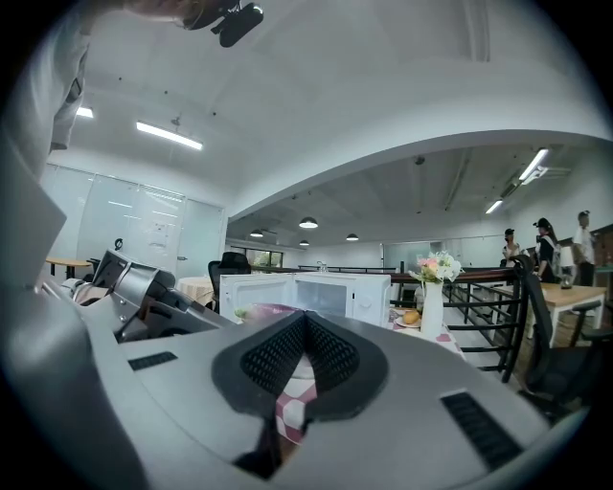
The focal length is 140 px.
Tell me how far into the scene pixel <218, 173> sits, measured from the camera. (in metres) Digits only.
2.98
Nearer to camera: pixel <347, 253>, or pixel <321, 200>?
pixel <321, 200>
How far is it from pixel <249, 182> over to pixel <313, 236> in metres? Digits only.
3.32
